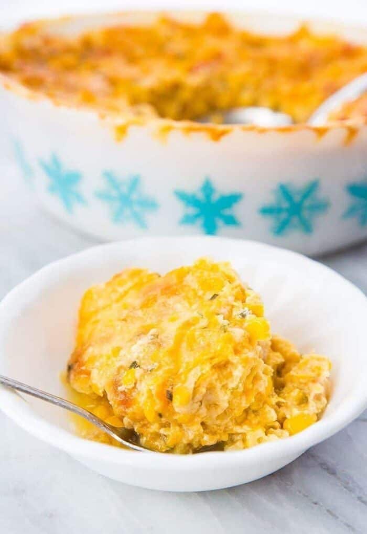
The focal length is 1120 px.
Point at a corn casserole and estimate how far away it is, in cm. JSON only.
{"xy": [191, 361], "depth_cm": 37.9}
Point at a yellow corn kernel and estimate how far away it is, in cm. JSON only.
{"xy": [299, 422], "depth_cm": 38.3}
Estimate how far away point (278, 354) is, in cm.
41.4
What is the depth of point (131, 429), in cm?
39.3
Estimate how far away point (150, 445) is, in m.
0.385
